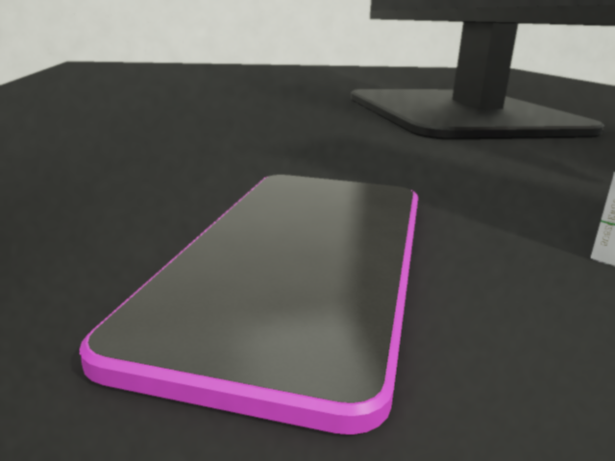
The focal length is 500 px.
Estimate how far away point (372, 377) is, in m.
0.113
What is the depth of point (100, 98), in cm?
51.7
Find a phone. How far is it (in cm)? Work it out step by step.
Position in the image: (274, 308)
Edges: (147, 281), (402, 314)
Apparent span = √((402 - 147)² + (314 - 281)²) = 257 px
Actual span ≈ 7.5 cm
Depth = focal length × actual span / apparent span = 500 × 7.5 / 257 = 14.6 cm
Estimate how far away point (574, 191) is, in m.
0.275
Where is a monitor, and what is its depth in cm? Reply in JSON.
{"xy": [483, 71], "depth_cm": 45.7}
